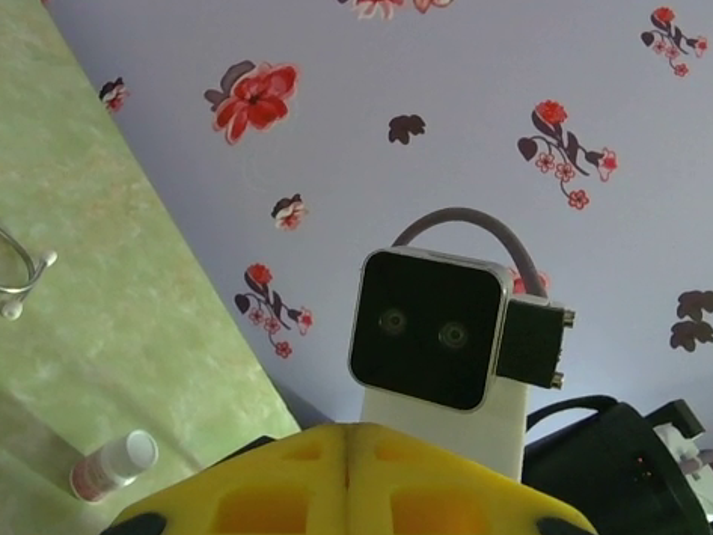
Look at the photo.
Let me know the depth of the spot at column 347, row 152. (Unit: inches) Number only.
26.1

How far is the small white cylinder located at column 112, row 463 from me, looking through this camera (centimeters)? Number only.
35.9

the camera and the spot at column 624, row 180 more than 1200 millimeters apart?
no

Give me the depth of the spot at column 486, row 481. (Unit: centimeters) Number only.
7.3

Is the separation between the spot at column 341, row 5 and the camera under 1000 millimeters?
yes

